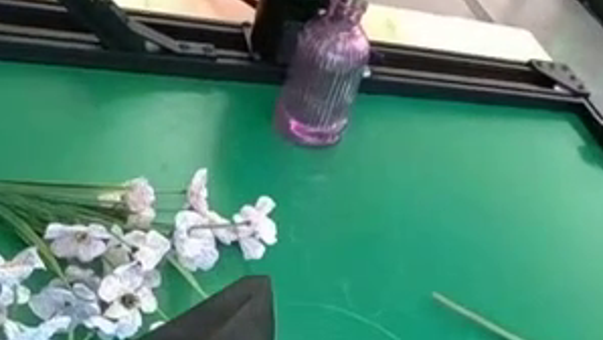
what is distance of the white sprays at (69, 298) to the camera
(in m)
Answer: 0.381 m
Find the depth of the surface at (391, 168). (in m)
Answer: 0.586 m
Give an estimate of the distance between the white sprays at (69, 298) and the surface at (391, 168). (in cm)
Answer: 30.2 cm
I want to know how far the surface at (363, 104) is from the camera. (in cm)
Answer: 65.2 cm
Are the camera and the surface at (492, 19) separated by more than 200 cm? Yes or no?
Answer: yes
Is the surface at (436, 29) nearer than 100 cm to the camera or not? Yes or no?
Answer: yes
